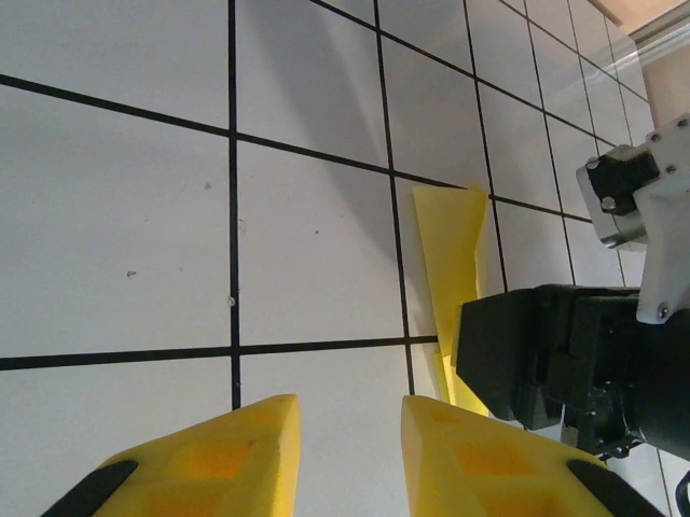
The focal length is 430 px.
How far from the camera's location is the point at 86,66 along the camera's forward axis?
16.9 cm

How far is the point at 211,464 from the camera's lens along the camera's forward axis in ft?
0.237

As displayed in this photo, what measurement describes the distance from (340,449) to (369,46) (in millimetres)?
236

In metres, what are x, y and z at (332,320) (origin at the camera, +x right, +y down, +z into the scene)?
(-0.005, 0.029, 0.212)

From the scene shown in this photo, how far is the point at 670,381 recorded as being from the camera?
0.484 ft

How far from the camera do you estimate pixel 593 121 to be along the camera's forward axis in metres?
0.458

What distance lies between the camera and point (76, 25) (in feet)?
0.556

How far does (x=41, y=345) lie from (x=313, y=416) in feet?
0.366

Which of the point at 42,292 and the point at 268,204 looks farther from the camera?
the point at 268,204

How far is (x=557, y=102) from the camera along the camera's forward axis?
414mm

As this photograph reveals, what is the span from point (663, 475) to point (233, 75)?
486mm

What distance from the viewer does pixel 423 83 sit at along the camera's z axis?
0.294 metres

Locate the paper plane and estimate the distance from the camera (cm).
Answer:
(451, 248), 27.5 cm

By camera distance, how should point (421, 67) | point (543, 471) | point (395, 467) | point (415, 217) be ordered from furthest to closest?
point (421, 67) → point (415, 217) → point (395, 467) → point (543, 471)

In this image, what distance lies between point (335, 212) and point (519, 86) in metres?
0.252

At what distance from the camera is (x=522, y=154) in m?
0.354

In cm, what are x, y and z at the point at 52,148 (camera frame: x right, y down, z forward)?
(-10.8, -4.2, 15.6)

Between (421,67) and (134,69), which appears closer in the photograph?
(134,69)
